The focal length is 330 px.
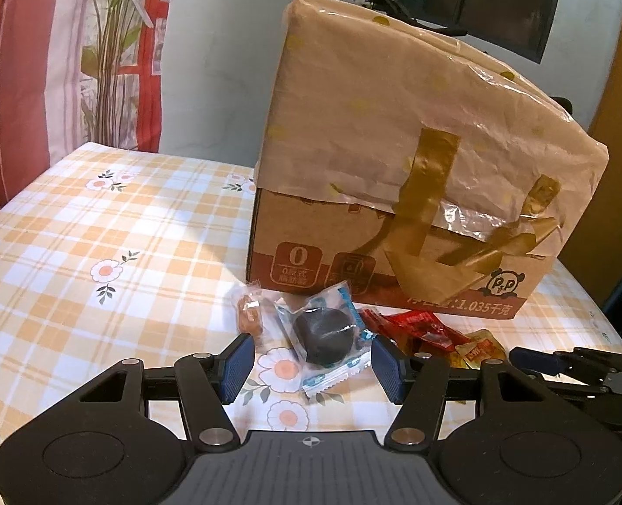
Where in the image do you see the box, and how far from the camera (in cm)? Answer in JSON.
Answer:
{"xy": [406, 142], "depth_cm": 19.5}

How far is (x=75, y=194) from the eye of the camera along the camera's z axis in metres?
0.319

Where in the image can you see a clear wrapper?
(324, 337)

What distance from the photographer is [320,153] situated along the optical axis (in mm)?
201

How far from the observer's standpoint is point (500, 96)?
169 mm

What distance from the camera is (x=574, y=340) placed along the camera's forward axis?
30.3 cm

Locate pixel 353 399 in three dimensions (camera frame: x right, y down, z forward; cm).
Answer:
(2.9, 10.1, 20.6)

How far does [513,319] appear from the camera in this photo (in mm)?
315

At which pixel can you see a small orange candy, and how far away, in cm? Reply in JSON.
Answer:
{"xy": [249, 312], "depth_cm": 22.6}

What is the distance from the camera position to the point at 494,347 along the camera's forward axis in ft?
0.865

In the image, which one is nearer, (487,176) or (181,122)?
(487,176)

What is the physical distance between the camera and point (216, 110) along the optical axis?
3.765ft

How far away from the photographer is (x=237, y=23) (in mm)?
967

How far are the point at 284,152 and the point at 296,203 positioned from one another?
38mm

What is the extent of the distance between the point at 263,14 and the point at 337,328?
4.226 feet

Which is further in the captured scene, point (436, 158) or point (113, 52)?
point (113, 52)

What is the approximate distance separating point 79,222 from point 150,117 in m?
0.503

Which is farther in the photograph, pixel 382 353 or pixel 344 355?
pixel 344 355

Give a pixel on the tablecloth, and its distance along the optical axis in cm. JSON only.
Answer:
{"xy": [100, 239], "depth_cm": 27.2}

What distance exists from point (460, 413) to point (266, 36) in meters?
1.365

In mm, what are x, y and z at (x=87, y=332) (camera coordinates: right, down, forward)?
(-163, 57, 192)
